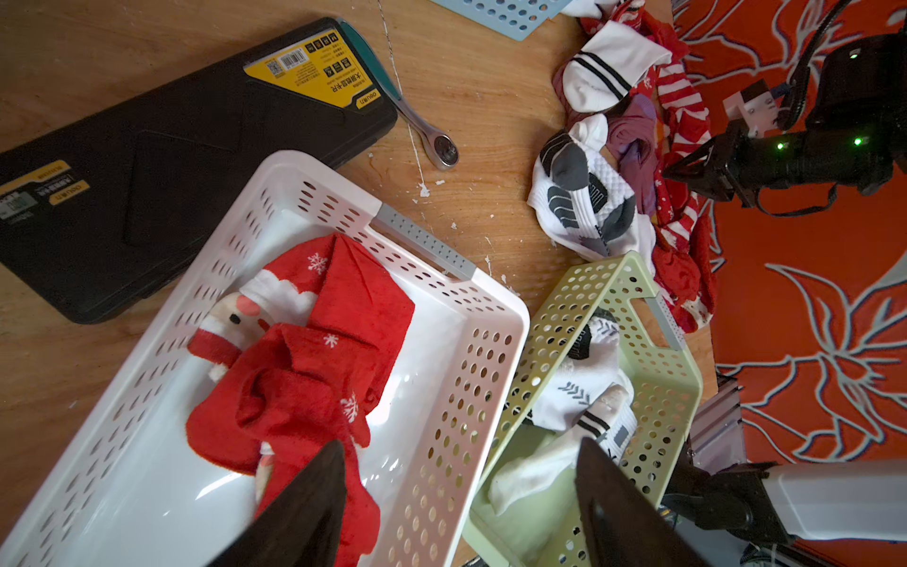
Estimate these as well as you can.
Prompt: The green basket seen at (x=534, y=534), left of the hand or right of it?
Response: right

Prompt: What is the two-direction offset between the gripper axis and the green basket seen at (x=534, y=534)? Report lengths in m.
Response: 0.083 right, then 0.309 down

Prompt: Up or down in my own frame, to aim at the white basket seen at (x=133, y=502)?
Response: down

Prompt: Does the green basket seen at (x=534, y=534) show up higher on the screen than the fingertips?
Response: no

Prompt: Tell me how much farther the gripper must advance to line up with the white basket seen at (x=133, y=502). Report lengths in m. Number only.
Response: 0.053

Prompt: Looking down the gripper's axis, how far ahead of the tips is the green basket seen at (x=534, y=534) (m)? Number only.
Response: 0.128

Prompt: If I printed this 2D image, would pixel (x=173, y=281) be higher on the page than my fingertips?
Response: yes

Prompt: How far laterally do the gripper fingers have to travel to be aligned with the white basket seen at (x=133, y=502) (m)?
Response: 0.201 left

